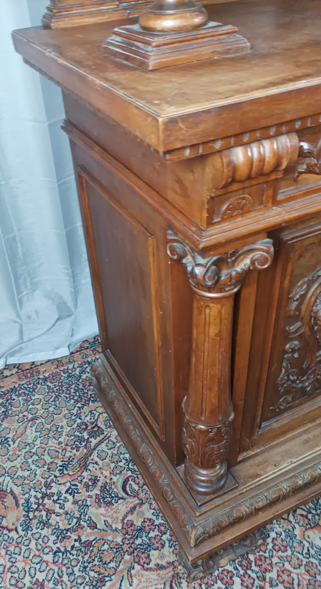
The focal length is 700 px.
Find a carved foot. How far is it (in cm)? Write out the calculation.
Position in the image: (222, 556)
Edge pixels: (186, 571), (266, 536)
Apparent size = √((266 - 186)² + (571 - 536)²) = 87 px
Real size ≈ 18.2 cm
Depth = focal length · real size / apparent size = 700 · 18.2 / 87 = 146.4 cm
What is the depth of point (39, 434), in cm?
178.1
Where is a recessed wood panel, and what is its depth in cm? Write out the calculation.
Position in the image: (126, 296)
Edge pixels: (86, 173), (159, 435)
Apparent size = √((159 - 86)² + (435 - 173)²) = 272 px
Real size ≈ 54.8 cm
Depth = focal length · real size / apparent size = 700 · 54.8 / 272 = 141.0 cm
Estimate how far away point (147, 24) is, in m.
1.037
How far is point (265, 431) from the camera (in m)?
1.450
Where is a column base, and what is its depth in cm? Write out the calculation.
Position in the image: (174, 45)
Edge pixels: (105, 47), (248, 42)
Apparent size = √((248 - 105)² + (47 - 42)²) = 143 px
Real size ≈ 21.2 cm
Depth = focal length · real size / apparent size = 700 · 21.2 / 143 = 103.8 cm
